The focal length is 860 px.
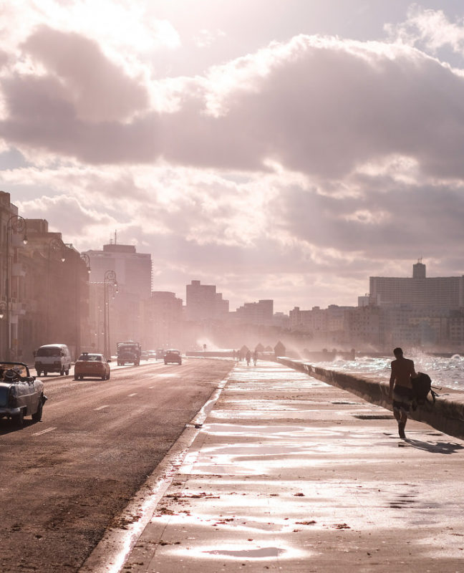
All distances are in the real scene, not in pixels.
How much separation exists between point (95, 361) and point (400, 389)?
3371 cm

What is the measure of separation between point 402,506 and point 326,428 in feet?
31.8

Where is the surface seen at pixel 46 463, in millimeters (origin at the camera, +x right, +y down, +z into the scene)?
(-2968, 2819, 13664)

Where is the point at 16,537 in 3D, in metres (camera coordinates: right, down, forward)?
(-2.07, 2.41, 8.21)

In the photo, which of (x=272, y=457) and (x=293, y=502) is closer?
(x=293, y=502)

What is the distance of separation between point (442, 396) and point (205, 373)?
150 feet

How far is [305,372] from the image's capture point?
208 ft

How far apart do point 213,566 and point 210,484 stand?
4.43 metres

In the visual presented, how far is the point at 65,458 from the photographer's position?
14.3 metres

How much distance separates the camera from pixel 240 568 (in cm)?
680

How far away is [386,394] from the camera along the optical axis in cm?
2614

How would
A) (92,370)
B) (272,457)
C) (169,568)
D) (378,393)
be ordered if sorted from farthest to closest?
1. (92,370)
2. (378,393)
3. (272,457)
4. (169,568)

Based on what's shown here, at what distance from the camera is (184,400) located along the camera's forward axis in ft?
101

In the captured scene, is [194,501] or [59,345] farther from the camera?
[59,345]

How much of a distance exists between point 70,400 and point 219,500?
2065 cm

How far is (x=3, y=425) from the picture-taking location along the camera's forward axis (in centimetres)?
2006

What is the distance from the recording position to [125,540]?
26.5ft

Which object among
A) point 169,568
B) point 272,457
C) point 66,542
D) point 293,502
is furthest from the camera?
point 272,457

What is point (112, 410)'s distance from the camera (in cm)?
2575

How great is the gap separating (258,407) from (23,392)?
880 centimetres

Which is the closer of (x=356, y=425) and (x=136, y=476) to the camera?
(x=136, y=476)

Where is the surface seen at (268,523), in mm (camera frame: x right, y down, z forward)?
(370, 2380, 8578)

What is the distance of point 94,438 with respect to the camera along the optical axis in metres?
17.6
